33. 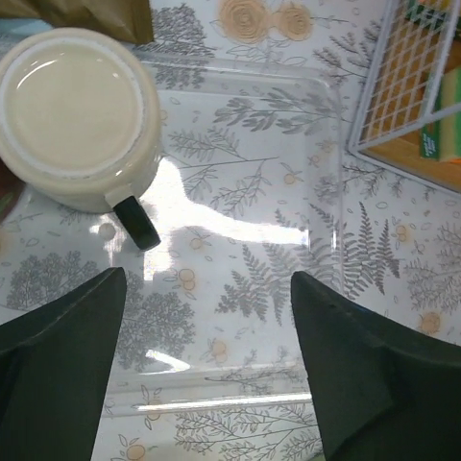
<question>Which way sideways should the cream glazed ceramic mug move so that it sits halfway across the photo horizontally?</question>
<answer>right</answer>
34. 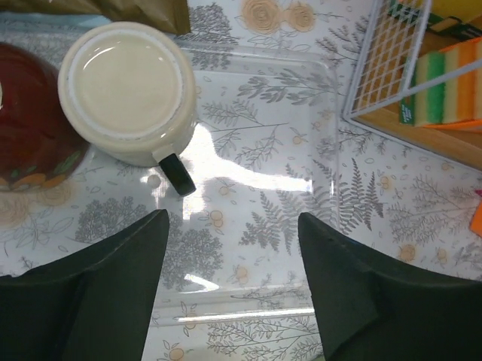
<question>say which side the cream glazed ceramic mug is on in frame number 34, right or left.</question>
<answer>left</answer>
